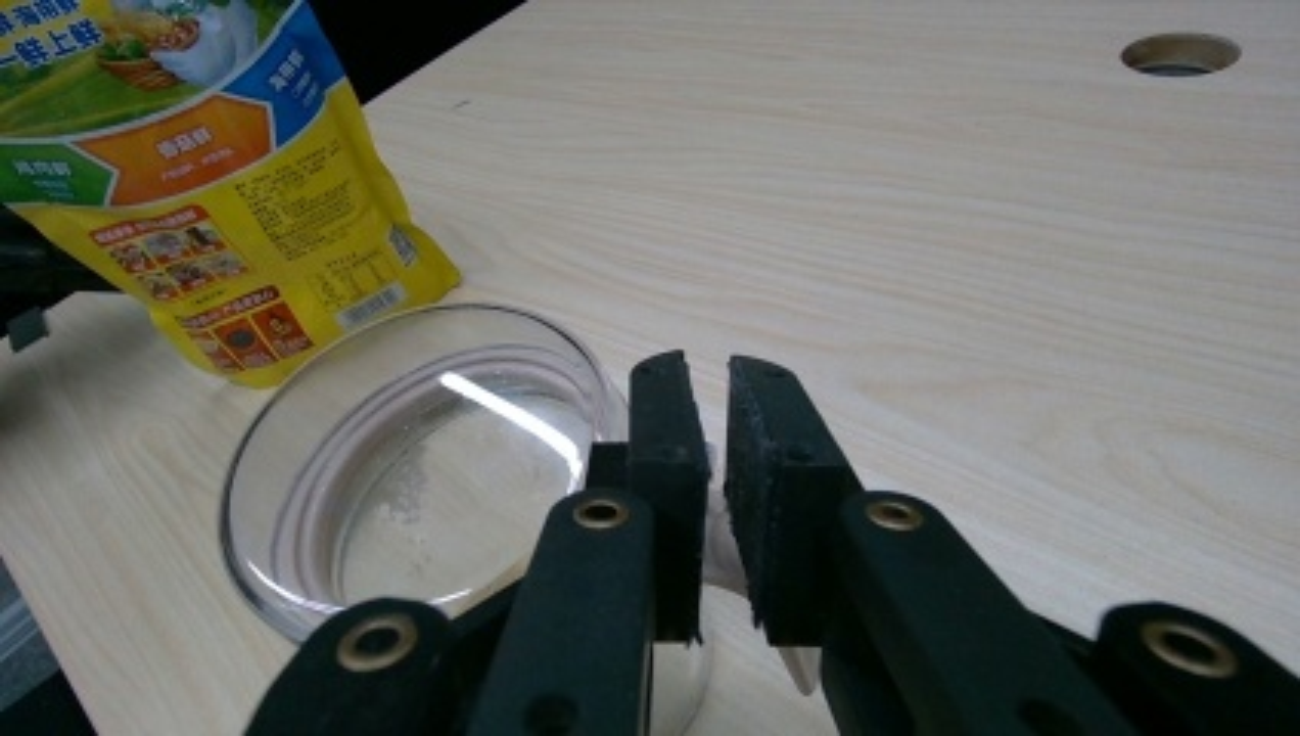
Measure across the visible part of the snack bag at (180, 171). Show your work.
Actual size ≈ 13.3 cm
Edges: (57, 241), (346, 79)
Size in pixels = √((346 − 57)² + (241 − 79)²) = 331 px
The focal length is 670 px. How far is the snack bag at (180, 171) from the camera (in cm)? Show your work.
Depth = focal length × actual size ÷ size in pixels = 670 × 13.3 ÷ 331 = 26.9 cm
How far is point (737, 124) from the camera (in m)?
0.402
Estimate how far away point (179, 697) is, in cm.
22.6
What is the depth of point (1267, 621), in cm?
17.0
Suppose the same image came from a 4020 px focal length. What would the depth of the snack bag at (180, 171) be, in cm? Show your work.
Depth = focal length × actual size ÷ size in pixels = 4020 × 13.3 ÷ 331 = 161.5 cm
